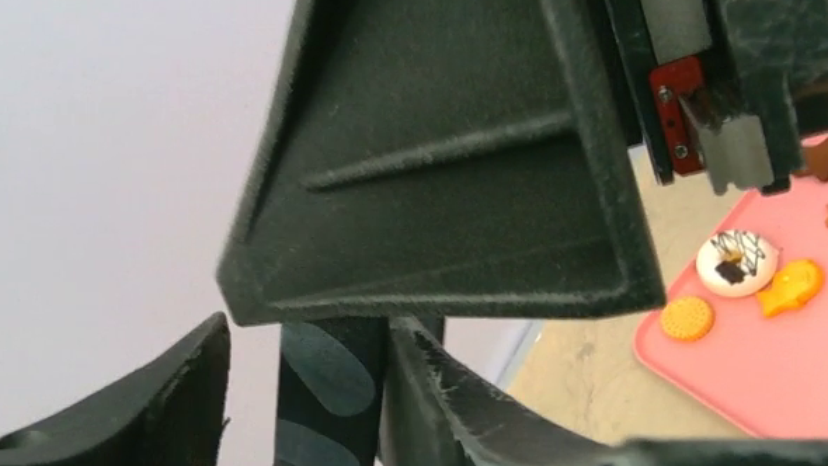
To slide the iced doughnut at x=737, y=263 away from the centre of the photo, which side of it should you push on, left or right? left
Moving sideways at a steady speed, the pink tray at x=816, y=372 would exit the picture slowest by heading which way, right or left? left
If the pink tray at x=816, y=372 were pushed sideways toward the image's nearest edge, would it go left or right? right
